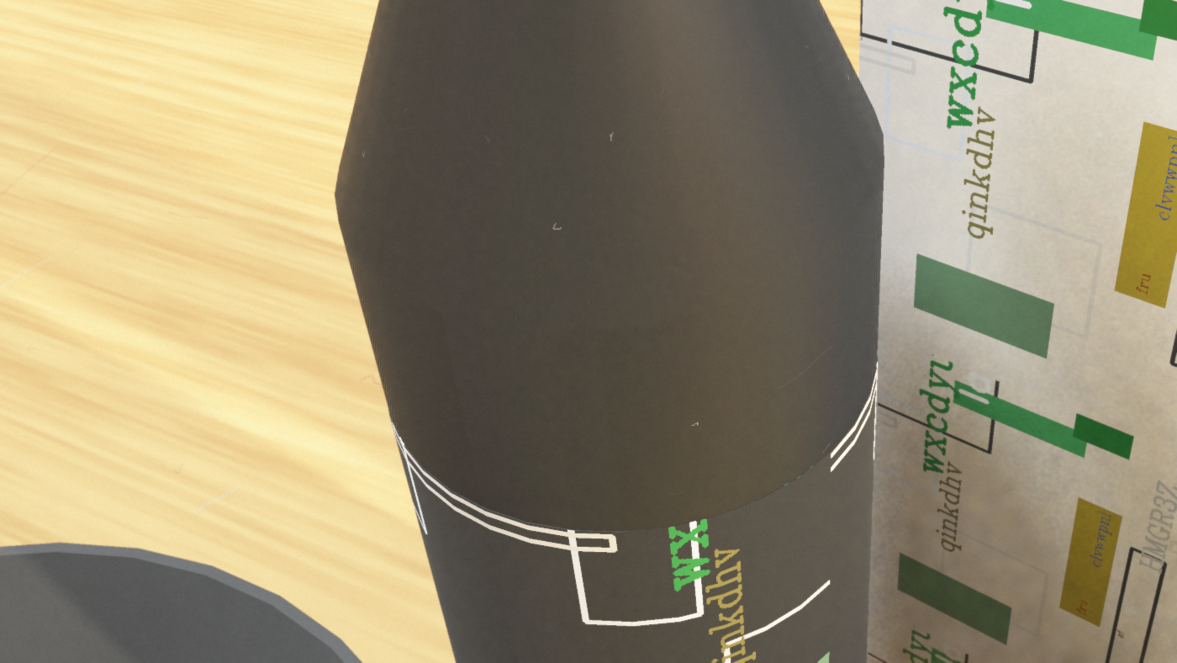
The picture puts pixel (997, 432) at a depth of 10 inches.
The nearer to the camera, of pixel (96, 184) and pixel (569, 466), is pixel (569, 466).
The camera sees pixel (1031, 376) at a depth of 10 inches.
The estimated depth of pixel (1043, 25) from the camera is 8 inches.
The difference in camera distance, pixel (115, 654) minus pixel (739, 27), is 7 inches.
